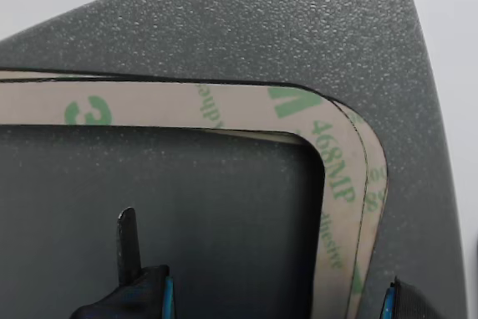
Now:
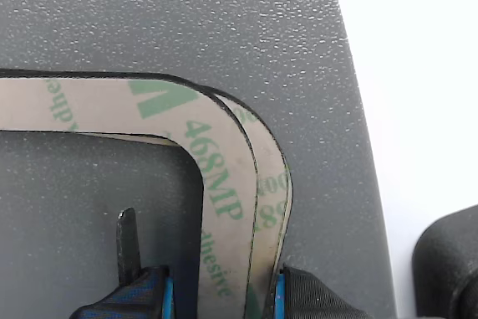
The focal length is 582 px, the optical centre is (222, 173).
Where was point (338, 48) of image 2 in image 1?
[422, 65]
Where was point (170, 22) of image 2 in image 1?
[290, 41]
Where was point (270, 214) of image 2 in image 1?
[373, 200]
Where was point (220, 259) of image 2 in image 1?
[335, 236]
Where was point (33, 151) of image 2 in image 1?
[168, 149]
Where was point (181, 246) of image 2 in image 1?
[294, 231]
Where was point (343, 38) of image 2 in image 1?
[426, 57]
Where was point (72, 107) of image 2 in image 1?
[219, 108]
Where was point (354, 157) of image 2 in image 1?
[435, 155]
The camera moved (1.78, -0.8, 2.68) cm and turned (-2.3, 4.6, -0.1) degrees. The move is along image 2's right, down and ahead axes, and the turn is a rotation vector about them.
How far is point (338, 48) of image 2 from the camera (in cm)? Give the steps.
In image 1: (422, 65)
Lens distortion: too large to triangulate
Depth by eye ≈ 12.8 cm
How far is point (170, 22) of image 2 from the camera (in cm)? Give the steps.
In image 1: (290, 41)
Lens distortion: too large to triangulate
Depth by eye ≈ 12.4 cm
